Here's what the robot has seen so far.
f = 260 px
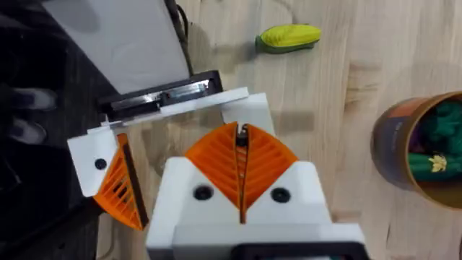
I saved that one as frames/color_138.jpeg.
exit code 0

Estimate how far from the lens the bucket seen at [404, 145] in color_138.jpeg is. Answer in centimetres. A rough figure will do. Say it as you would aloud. thirty centimetres
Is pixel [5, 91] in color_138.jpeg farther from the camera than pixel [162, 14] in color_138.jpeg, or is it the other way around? pixel [5, 91] in color_138.jpeg
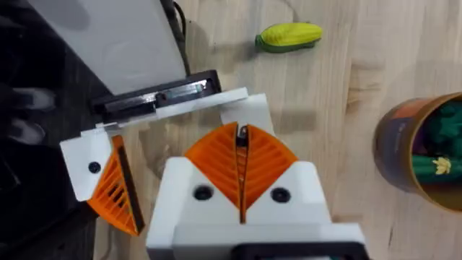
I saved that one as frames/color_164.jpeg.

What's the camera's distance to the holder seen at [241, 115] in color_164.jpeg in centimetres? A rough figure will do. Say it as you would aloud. twenty-two centimetres
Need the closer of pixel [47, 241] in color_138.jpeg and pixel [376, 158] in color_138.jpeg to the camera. pixel [47, 241] in color_138.jpeg
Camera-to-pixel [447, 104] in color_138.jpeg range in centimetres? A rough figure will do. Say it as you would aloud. thirty-four centimetres
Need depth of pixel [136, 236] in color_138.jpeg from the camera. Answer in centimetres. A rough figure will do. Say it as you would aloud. forty-two centimetres
